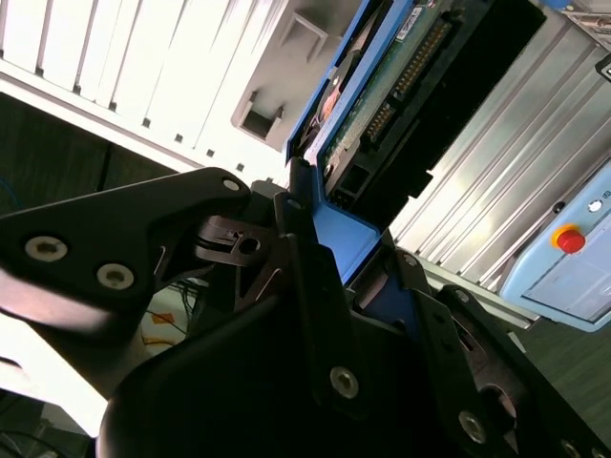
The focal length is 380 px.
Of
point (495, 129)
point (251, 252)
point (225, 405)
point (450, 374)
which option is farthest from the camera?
point (495, 129)

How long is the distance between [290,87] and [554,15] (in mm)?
285

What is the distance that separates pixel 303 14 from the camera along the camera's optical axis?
1.244 feet

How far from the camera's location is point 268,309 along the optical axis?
82 millimetres

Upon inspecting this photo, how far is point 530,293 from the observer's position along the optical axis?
54.0 cm

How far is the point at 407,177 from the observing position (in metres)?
0.130

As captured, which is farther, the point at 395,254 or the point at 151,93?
the point at 151,93

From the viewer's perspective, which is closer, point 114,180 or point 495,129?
point 495,129

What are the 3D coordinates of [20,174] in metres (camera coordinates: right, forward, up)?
(-1.032, 1.356, 0.192)

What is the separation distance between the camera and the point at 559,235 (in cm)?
47.8

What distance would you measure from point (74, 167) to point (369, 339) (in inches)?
60.12

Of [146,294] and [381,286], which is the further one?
[381,286]

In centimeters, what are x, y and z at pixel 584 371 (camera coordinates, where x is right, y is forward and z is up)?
(149.1, 199.1, -77.1)

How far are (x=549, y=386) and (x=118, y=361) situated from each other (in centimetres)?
10.4

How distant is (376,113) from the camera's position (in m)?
0.124

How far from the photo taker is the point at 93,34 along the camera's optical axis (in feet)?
1.284

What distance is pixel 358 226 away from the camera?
13.4 centimetres

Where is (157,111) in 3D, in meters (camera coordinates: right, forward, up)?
(-0.171, 0.435, 0.134)

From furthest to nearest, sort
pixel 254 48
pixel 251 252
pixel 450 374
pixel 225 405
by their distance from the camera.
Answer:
1. pixel 254 48
2. pixel 251 252
3. pixel 450 374
4. pixel 225 405

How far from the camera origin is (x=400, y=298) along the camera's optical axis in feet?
0.363

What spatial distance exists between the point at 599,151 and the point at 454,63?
19.19 inches

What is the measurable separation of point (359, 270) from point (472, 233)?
44.4 centimetres

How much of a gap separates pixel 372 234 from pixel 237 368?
8.1 cm
